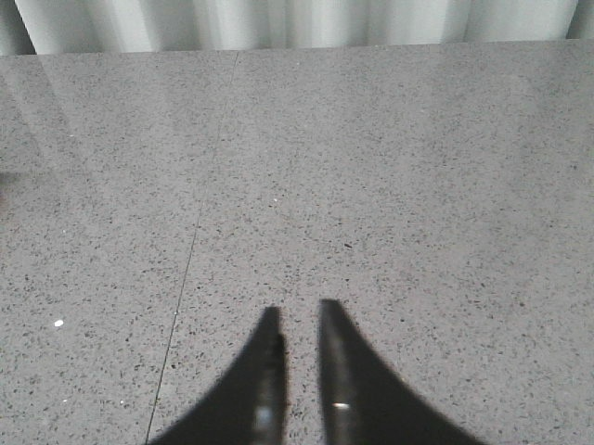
measured depth of the spot at pixel (264, 54)	61 centimetres
3D dist the spot at pixel (264, 54) to the spot at pixel (42, 251)	38 centimetres
depth of the spot at pixel (508, 14)	61 centimetres
depth of the spot at pixel (209, 406)	7 centimetres
lens-to-spot at pixel (277, 173) distance	43 centimetres
the spot at pixel (174, 88) range from camera	55 centimetres
viewer distance to the spot at pixel (42, 251)	36 centimetres
lens-to-spot at pixel (127, 316) distance	32 centimetres
